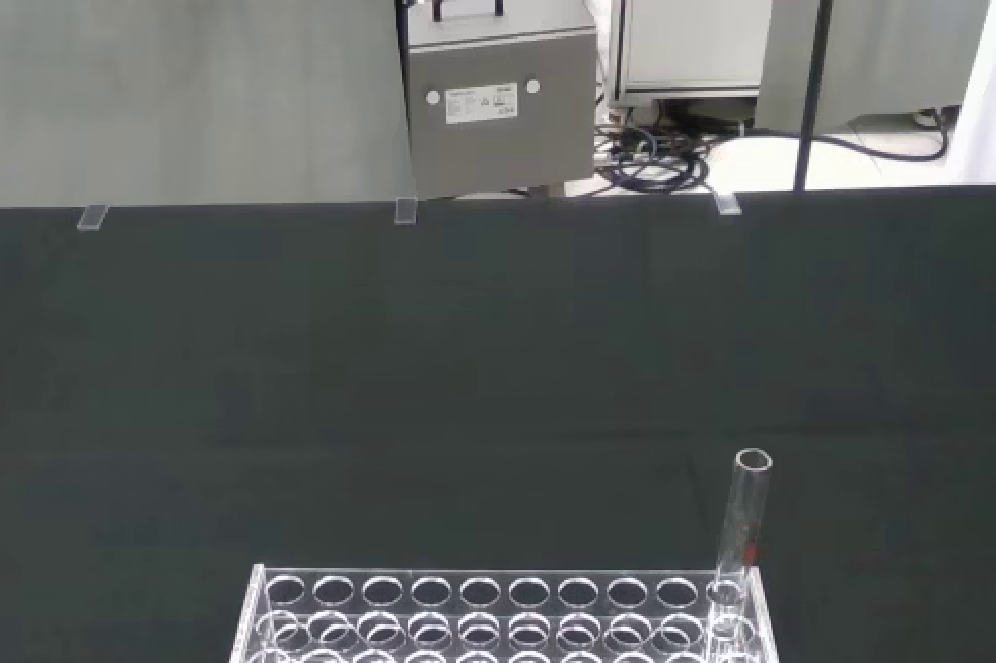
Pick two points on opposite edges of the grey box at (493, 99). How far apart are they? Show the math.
True size ≈ 28.9 cm
Edges: (408, 99), (593, 99)
Size in pixels = 593 − 408 = 185 px
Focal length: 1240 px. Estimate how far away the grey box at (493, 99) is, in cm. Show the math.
Depth = focal length × true size / size in pixels = 1240 × 28.9 / 185 = 193.7 cm
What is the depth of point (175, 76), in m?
1.62
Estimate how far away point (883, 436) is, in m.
0.80
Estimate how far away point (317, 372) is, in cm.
86.0
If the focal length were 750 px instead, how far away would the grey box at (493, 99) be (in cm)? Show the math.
Depth = focal length × true size / size in pixels = 750 × 28.9 / 185 = 117.2 cm
